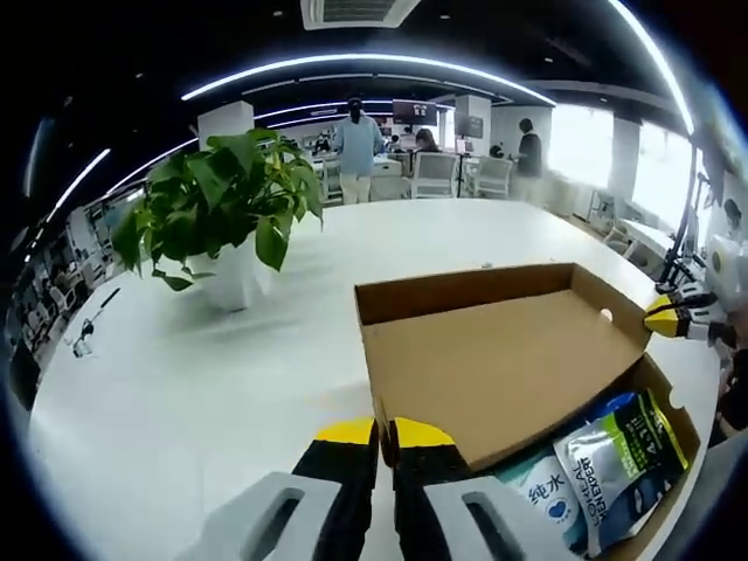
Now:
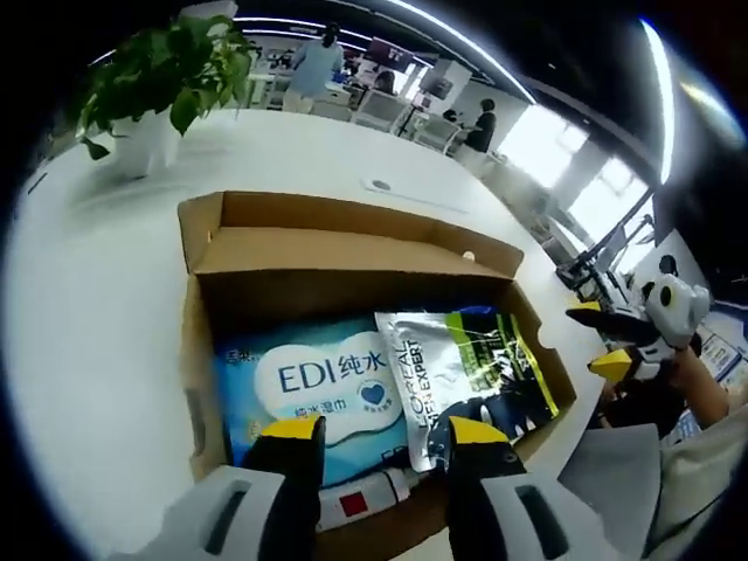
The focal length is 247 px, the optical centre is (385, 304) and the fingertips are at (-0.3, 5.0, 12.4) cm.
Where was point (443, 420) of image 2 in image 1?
[609, 514]
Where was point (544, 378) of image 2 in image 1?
[676, 437]
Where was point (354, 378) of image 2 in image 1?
[542, 502]
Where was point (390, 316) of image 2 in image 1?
[564, 439]
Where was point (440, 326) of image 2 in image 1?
[601, 434]
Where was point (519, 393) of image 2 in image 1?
[660, 463]
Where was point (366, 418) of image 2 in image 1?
[553, 530]
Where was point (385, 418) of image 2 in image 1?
[566, 525]
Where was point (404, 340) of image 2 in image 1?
[578, 459]
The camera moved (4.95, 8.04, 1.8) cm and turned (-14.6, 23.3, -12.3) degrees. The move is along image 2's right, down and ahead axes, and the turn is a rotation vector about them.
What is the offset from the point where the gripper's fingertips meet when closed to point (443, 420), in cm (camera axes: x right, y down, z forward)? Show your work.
Match in image 1: (609, 514)
Lens distortion: too large to triangulate
Estimated depth ≈ 14.2 cm
Right of the camera ≈ 3.7 cm
Down from the camera ≈ 7.4 cm
From the fingertips = (right, down, depth) - fingertips = (3.7, 7.4, 14.2) - (-0.3, 5.0, 12.4) = (4.0, 2.4, 1.8) cm
Is that point where the fingertips would close? no
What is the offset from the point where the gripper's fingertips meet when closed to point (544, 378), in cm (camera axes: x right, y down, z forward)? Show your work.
Match in image 1: (676, 437)
Lens distortion: too large to triangulate
Estimated depth ≈ 21.0 cm
Right of the camera ≈ 16.5 cm
Down from the camera ≈ 7.6 cm
From the fingertips = (right, down, depth) - fingertips = (16.5, 7.6, 21.0) - (-0.3, 5.0, 12.4) = (16.8, 2.6, 8.6) cm
Is that point where the fingertips would close? no
